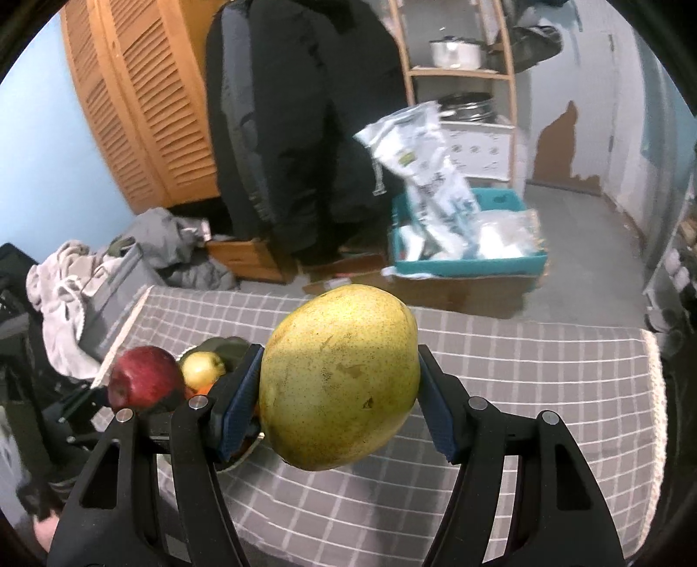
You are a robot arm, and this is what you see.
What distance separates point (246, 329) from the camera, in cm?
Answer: roughly 46.8 cm
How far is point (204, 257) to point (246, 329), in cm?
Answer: roughly 69.1 cm
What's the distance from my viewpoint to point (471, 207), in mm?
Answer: roughly 579 mm
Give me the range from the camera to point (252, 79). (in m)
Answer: roughly 0.443 m
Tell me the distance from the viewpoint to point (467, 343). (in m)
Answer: roughly 0.353 m
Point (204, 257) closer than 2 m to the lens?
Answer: yes
